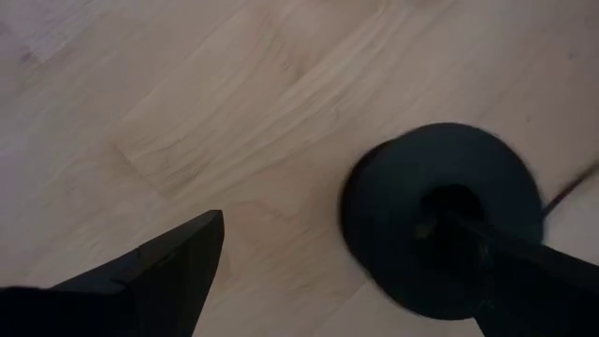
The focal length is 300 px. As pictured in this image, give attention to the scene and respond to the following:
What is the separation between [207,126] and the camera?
0.141 m

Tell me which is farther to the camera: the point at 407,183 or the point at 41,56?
the point at 41,56

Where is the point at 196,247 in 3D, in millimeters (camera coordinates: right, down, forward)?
(-29, 21, 84)

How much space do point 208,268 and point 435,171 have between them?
0.289 ft

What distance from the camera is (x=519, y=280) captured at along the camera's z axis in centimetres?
6.9

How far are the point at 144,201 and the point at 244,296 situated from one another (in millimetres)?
63

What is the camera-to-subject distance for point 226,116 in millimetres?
142

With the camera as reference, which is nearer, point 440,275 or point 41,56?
point 440,275

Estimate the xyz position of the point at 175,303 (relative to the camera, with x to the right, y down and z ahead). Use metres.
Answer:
(-0.031, 0.033, 0.075)

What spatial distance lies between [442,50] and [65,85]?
18.0 cm

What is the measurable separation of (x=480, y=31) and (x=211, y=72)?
5.21 inches

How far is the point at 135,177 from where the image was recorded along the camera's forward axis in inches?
5.48

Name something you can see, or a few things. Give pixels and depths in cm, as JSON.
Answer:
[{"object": "puck", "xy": [440, 220], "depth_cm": 10.6}]

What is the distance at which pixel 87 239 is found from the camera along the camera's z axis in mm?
137

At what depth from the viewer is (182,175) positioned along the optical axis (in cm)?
14.0

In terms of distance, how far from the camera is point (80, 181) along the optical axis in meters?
0.138

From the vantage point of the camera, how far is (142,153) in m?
0.140
